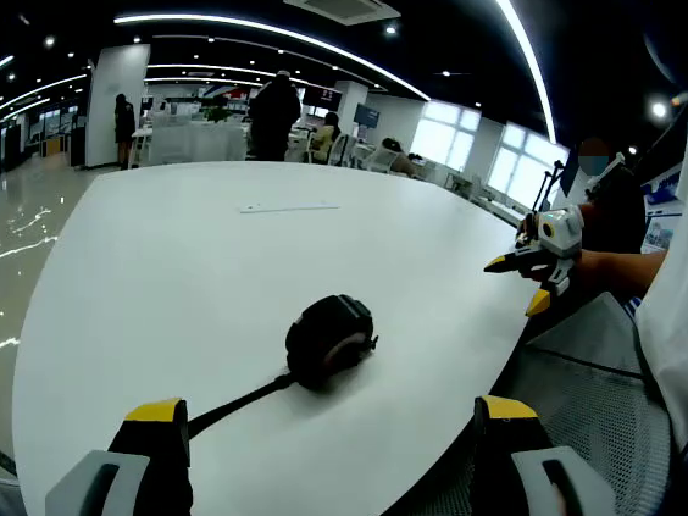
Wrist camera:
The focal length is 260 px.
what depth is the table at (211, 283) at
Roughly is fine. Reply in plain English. 33 cm.
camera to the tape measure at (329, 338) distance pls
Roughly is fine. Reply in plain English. That's 21 cm.
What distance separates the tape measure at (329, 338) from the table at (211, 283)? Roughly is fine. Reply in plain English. Best guess: 21 cm.
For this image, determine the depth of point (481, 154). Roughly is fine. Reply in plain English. About 486 cm from the camera.
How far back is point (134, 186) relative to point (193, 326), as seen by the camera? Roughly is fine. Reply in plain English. My estimate is 32 cm.
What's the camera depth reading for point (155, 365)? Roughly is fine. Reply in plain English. 20 cm.
